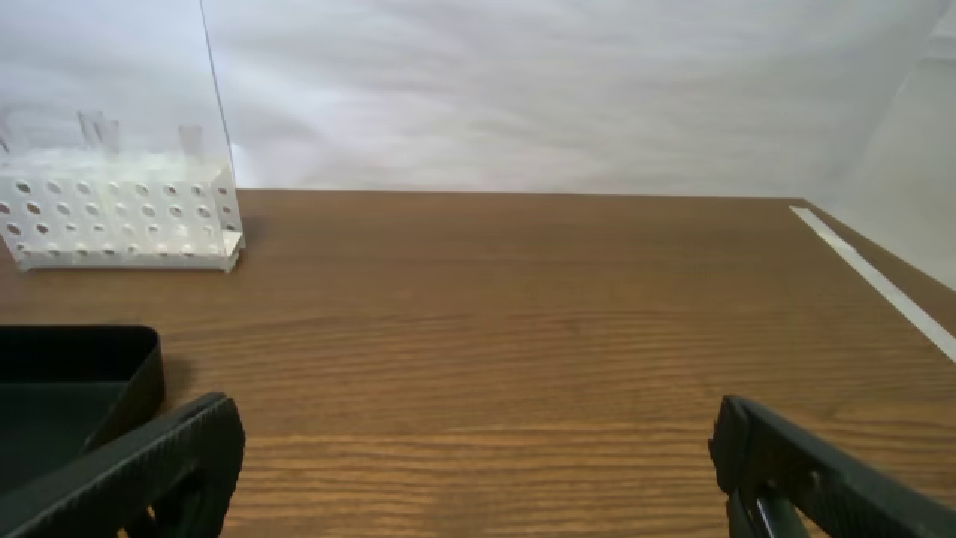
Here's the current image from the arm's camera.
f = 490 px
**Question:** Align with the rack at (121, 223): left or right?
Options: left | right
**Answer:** left

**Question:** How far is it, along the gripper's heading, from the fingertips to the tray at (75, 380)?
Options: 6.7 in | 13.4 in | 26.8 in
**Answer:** 6.7 in

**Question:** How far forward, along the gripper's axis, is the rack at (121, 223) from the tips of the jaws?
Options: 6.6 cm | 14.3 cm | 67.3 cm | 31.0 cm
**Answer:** 31.0 cm

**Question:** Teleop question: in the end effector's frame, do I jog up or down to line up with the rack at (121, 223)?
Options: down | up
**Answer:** down

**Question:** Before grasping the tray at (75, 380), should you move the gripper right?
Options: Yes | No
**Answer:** No

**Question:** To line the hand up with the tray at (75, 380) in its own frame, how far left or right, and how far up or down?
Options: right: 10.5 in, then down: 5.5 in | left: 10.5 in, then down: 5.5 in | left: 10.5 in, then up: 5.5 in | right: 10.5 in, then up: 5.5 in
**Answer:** left: 10.5 in, then down: 5.5 in

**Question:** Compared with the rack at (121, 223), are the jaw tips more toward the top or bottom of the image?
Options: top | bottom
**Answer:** bottom

